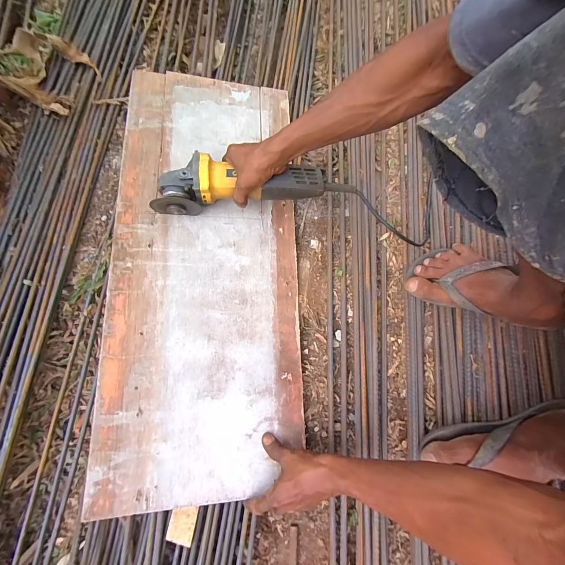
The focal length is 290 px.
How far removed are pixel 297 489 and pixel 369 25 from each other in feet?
3.157

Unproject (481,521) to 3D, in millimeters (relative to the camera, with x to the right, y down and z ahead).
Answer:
(159, 191, 233)

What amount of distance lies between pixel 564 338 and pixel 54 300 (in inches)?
32.84

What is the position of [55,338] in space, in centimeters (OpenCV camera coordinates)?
(-38.2, 9.5, 49.1)

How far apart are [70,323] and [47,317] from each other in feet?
0.109

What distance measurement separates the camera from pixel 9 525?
0.455 m

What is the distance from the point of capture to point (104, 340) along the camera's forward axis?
42.7 cm

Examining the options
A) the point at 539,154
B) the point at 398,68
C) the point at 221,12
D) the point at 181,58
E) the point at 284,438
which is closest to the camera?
the point at 539,154

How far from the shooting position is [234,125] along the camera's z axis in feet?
1.850

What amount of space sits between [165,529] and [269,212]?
522mm

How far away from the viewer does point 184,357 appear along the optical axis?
451mm

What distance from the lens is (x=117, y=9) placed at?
2.140 ft

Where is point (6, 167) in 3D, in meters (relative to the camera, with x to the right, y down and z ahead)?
(-0.472, -0.197, 0.498)

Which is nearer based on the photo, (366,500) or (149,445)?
(366,500)

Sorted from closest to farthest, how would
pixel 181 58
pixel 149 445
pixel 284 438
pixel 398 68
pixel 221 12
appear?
pixel 398 68 → pixel 149 445 → pixel 284 438 → pixel 181 58 → pixel 221 12

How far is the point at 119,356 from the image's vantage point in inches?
16.84

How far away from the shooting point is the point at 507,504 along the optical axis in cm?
22.7

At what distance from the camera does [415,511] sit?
0.900 feet

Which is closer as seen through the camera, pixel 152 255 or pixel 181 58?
pixel 152 255

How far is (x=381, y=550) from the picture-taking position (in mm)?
421

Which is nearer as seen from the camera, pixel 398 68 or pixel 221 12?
pixel 398 68

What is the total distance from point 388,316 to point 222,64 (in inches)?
25.26

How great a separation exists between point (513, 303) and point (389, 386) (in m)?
0.221
